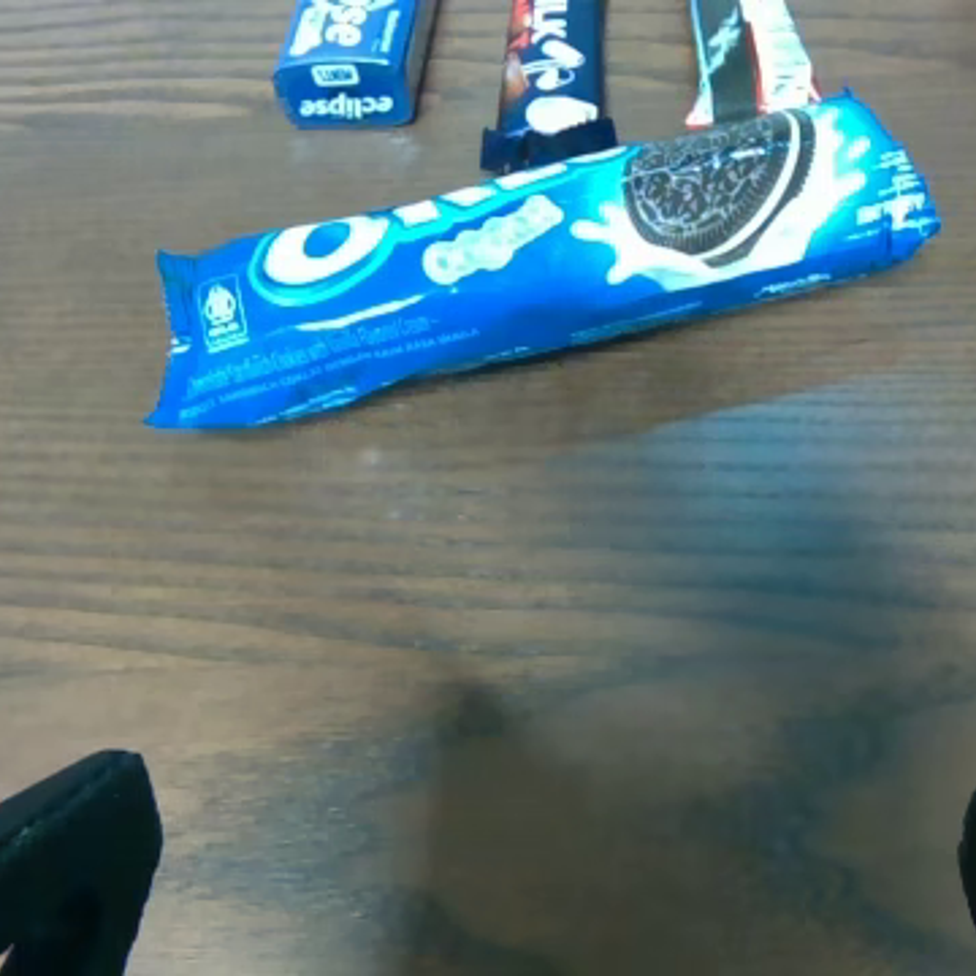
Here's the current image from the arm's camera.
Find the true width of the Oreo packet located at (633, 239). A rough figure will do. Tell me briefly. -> 4 cm wide.
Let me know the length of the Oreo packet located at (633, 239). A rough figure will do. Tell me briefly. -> It's 17 cm long.
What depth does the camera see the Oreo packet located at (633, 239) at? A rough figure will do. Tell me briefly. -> Roughly 19 cm.
